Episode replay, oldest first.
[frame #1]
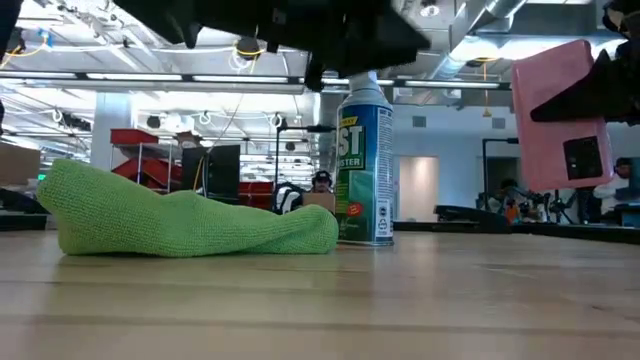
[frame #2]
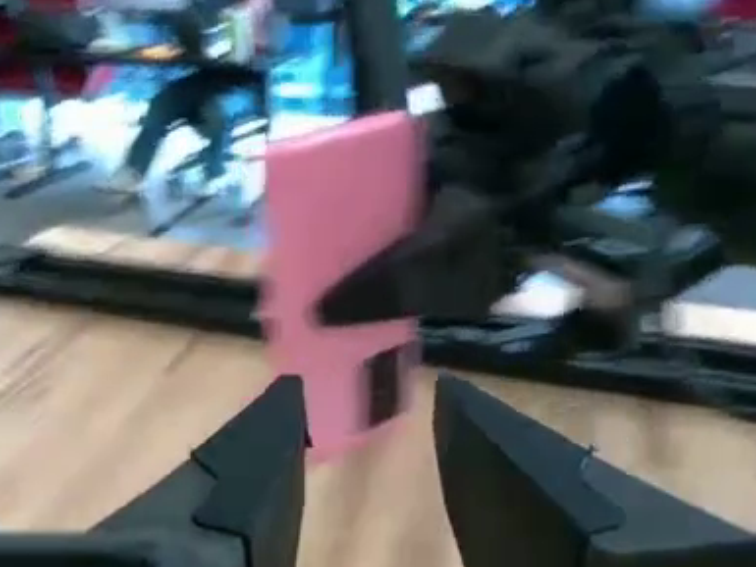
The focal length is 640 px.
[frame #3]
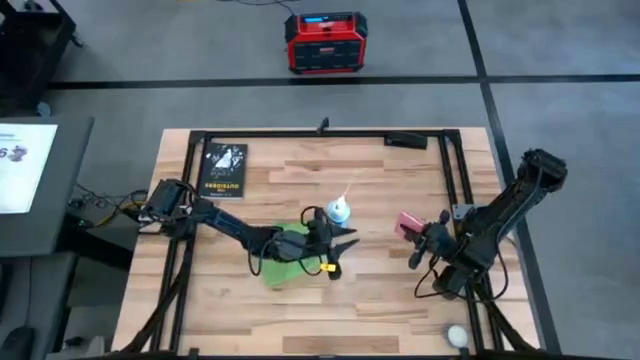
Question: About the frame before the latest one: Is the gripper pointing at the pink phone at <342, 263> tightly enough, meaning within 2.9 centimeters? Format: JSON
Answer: {"estimate": true}

